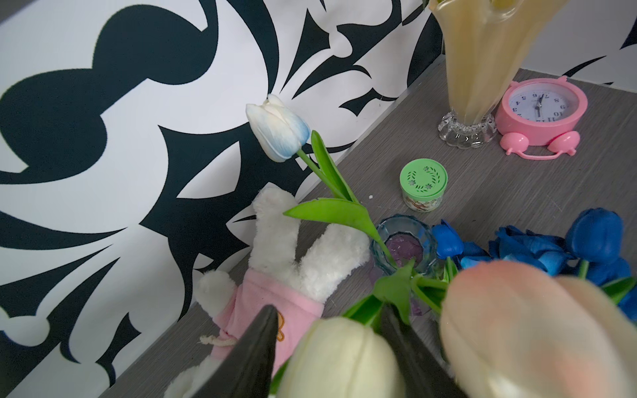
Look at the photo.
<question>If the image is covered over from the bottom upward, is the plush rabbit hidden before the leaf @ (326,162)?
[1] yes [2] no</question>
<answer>1</answer>
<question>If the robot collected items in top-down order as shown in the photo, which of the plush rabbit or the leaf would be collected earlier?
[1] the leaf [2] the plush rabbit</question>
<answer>1</answer>
